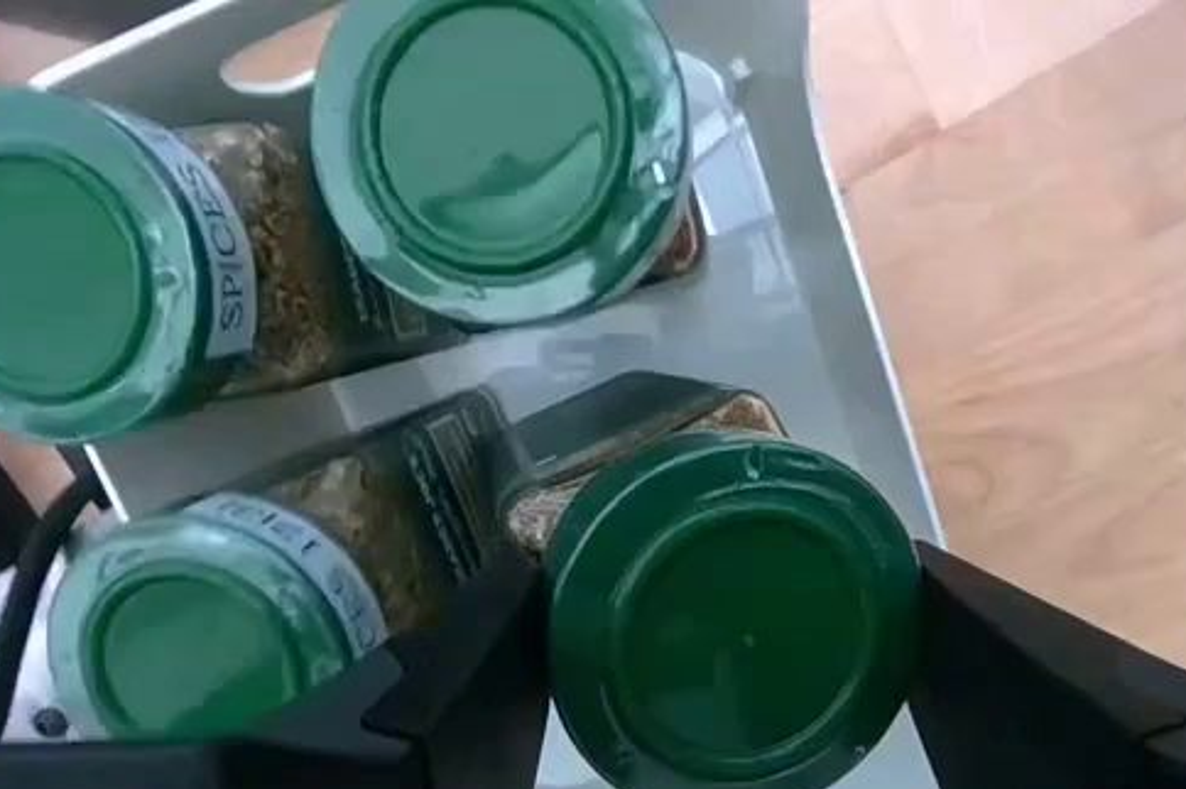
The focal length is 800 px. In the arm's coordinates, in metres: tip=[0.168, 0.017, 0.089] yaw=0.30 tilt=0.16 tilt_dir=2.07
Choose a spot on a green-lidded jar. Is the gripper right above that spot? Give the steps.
Green-lidded jar: at (736, 623)
Going straight down, the gripper lands at: (714, 587)
Gap right in the image ≈ 0.002 m
Gap up in the image ≈ 0.004 m
Image right, in the arm's axes = (cos(yaw), sin(yaw)) = (cos(0.30), sin(0.30)) = (0.955, 0.296)
Image up, in the arm's axes = (-sin(yaw), cos(yaw)) = (-0.296, 0.955)
Move = gap right × image right + gap up × image up = 0.002 × (0.955, 0.296) + 0.004 × (-0.296, 0.955) = (0.001, 0.004) m
New position = tip + move = (0.168, 0.017) + (0.001, 0.004) = (0.169, 0.021) m
Distance to move = √(0.001² + 0.004²) = 0.004 m
Lined up (within 0.02 m)? 0.004 < 0.02, so yes
